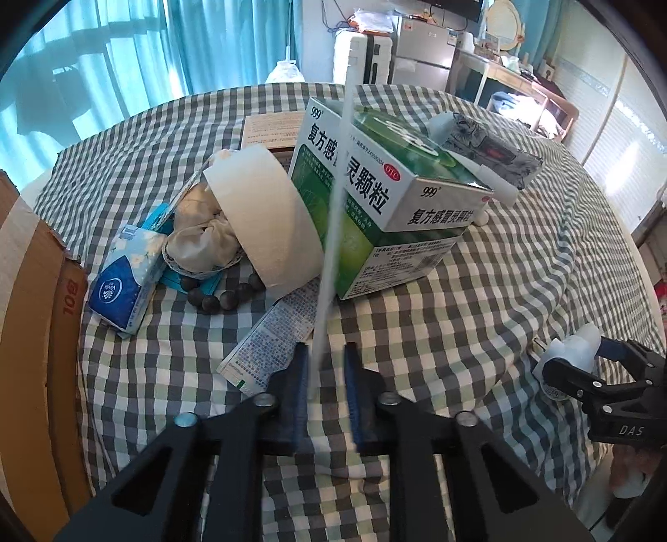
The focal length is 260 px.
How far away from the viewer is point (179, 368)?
5.32 inches

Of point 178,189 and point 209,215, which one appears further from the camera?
point 178,189

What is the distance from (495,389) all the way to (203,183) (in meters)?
0.240

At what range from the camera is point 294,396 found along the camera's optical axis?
0.080 metres

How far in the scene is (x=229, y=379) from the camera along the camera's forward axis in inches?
5.25

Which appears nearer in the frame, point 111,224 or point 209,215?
point 209,215

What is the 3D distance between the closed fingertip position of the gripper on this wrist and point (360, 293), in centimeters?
3.7

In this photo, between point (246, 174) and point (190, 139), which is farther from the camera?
point (190, 139)

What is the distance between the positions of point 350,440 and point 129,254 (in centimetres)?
18.6

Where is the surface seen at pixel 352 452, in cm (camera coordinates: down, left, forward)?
(9.1, -1.5, 11.8)

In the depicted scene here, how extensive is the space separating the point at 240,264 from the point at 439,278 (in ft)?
0.462

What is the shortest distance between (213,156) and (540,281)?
0.945ft

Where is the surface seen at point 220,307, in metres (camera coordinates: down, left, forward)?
(0.015, 0.068, 0.157)

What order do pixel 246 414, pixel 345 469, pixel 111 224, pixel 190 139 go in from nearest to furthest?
pixel 246 414 < pixel 345 469 < pixel 111 224 < pixel 190 139

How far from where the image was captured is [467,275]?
17.1 cm

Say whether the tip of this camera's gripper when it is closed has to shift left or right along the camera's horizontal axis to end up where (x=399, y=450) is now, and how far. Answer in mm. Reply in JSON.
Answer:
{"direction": "right", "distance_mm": 20}

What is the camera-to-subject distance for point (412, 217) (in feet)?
0.317

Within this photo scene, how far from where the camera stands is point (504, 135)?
0.249 meters

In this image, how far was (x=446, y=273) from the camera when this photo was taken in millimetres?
171

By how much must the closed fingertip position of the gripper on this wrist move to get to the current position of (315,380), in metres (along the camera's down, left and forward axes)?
(0.019, 0.005, 0.007)

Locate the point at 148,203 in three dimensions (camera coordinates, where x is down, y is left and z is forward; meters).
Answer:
(-0.078, 0.169, 0.196)

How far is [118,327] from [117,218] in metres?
0.125

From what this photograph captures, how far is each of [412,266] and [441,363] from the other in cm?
6.7

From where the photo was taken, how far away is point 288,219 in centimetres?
9.9

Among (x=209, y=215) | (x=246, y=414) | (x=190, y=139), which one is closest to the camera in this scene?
(x=246, y=414)

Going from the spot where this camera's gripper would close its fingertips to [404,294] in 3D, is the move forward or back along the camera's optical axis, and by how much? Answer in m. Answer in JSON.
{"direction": "forward", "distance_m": 0.031}

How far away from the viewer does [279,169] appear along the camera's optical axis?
9.8cm
